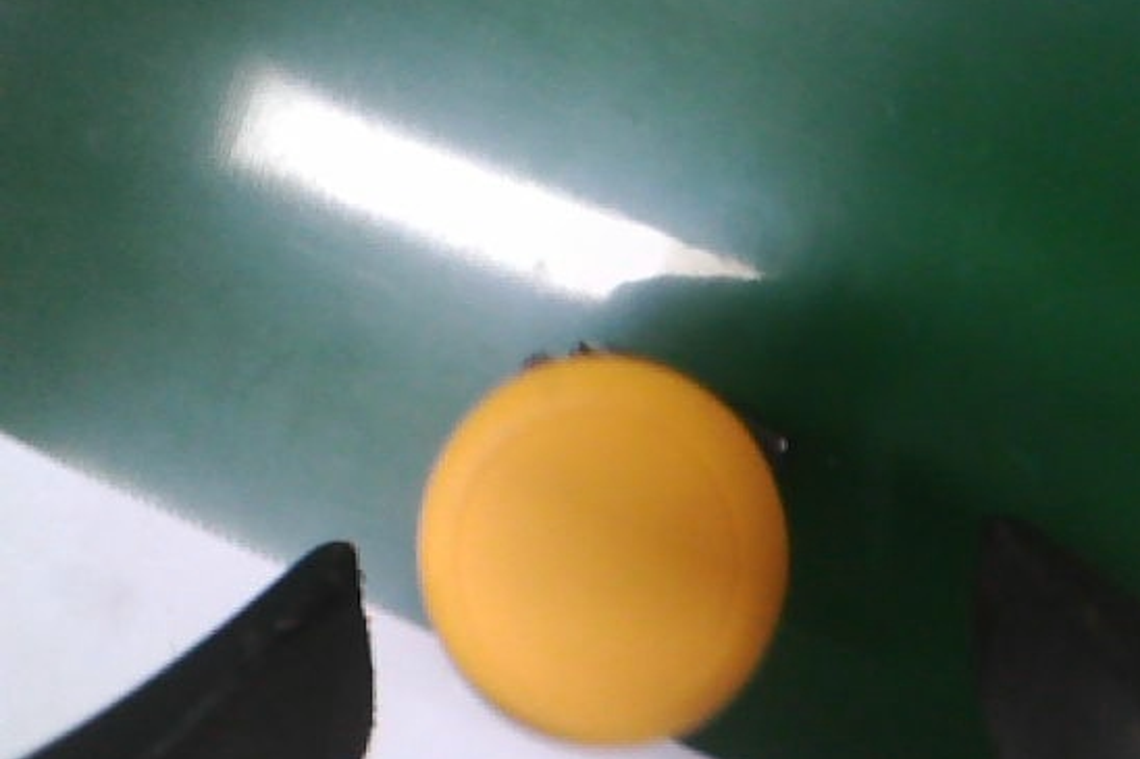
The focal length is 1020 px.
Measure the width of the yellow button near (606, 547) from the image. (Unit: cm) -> 4.4 cm
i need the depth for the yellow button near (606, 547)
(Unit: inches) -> 4.6 in
